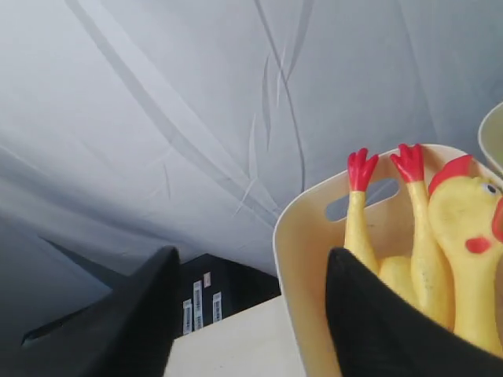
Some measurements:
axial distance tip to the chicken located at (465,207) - 0.153 m
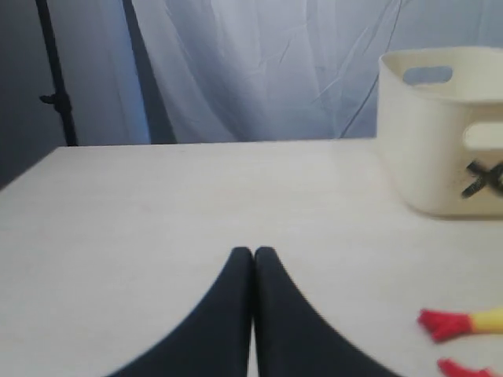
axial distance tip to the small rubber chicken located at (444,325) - 0.161 m
